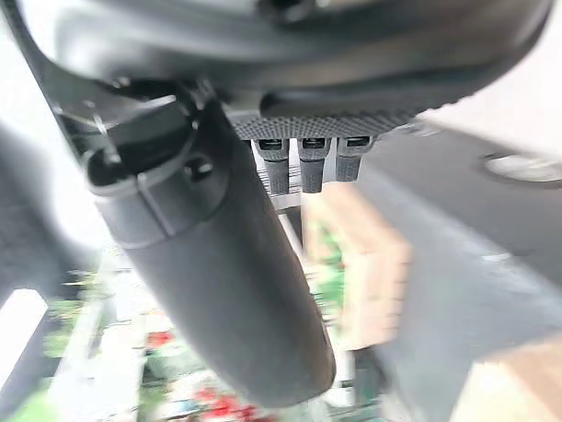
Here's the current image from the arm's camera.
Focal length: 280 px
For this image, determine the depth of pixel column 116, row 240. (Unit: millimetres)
57
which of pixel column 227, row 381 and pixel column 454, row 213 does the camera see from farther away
pixel column 454, row 213
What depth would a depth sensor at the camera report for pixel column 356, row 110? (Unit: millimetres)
64
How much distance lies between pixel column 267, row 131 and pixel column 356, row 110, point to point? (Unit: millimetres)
30
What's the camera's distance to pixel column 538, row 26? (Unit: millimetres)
47
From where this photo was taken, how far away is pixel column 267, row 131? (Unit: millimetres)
85
